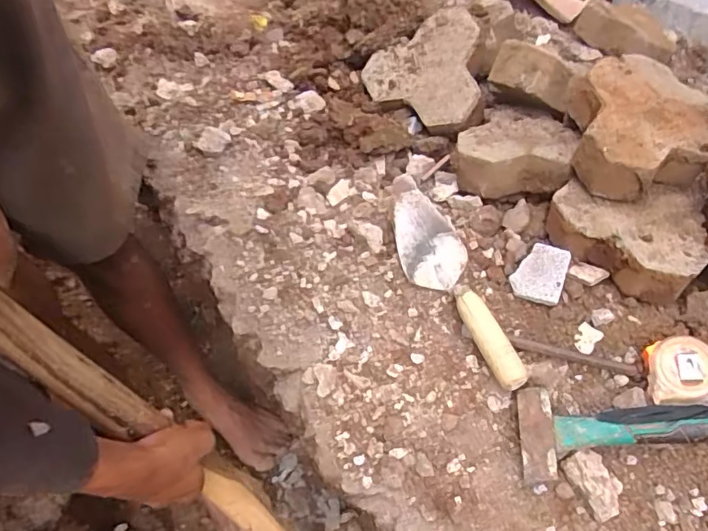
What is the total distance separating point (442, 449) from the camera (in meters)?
0.565

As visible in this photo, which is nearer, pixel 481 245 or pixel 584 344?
pixel 584 344

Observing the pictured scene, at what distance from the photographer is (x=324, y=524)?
0.855 m

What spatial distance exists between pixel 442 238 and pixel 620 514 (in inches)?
15.45

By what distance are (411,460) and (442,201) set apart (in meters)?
0.360

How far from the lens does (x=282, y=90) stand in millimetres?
909

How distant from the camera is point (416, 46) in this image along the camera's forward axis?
0.837m

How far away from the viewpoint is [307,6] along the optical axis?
0.960 meters

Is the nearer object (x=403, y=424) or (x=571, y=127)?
(x=403, y=424)

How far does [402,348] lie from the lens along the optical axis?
2.070ft

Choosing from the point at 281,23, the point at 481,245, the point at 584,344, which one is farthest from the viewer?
the point at 281,23

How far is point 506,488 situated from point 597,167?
389 millimetres

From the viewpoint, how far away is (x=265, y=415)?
94.9 cm

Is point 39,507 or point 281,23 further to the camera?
point 281,23

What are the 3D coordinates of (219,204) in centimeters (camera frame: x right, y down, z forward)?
(-17.2, -8.2, 76.8)

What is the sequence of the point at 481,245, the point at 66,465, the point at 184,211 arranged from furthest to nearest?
the point at 184,211 > the point at 481,245 > the point at 66,465

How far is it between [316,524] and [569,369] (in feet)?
1.698

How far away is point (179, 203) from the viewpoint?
808mm

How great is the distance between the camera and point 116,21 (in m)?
1.049

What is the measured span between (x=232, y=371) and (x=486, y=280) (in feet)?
2.107

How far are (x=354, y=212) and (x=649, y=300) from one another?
0.407 metres

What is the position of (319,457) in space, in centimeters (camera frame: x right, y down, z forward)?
(-3.3, 22.0, 60.6)

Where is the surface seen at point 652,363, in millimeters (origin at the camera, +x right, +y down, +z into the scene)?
(334, 109, 528)
